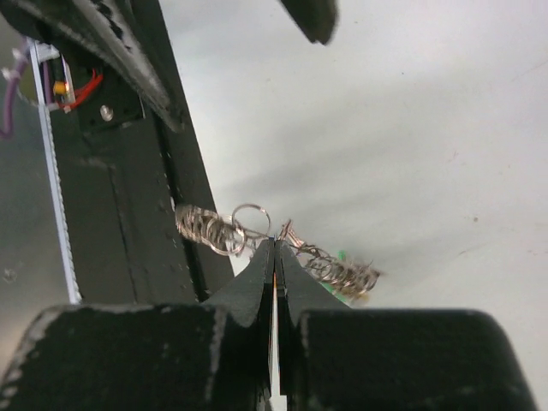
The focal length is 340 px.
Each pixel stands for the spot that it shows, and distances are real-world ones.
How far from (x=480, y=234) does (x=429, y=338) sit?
35.5cm

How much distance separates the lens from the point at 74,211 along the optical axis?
0.37 m

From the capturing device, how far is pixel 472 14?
1.246ft

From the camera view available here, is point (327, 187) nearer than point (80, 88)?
Yes

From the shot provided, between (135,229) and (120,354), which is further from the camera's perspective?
(135,229)

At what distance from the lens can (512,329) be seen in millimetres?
314

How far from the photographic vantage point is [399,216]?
13.45 inches

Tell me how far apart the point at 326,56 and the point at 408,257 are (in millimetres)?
240

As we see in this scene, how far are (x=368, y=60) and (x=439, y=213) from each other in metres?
0.19

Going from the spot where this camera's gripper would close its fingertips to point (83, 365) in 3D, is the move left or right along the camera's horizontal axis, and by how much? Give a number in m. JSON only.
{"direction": "left", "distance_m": 0.017}

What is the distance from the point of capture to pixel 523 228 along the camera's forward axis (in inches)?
13.05

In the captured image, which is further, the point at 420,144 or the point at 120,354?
the point at 420,144

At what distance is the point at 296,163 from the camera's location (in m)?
0.36

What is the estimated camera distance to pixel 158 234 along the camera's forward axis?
35.4 cm

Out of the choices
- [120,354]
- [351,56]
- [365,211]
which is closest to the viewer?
[120,354]

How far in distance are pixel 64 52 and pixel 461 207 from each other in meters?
0.45

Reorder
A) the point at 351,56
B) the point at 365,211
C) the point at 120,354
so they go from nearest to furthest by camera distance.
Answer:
1. the point at 120,354
2. the point at 365,211
3. the point at 351,56

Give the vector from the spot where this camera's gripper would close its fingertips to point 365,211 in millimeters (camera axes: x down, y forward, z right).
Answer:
(-12, 195, 91)

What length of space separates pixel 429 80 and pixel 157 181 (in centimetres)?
32.0

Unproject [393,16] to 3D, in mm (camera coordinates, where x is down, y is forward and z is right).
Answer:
(-222, 386, 134)

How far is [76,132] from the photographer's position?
38.3 centimetres

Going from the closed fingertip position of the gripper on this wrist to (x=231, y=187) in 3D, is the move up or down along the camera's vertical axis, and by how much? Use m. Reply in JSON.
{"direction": "up", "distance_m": 0.038}

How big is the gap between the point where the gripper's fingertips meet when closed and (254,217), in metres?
0.20

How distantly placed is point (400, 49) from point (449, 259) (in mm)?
239

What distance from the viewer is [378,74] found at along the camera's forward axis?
373 mm

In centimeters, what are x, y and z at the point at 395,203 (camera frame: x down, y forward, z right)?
(-0.4, 34.4, 12.1)

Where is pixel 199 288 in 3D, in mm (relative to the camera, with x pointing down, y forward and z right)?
(84, 344, -81)
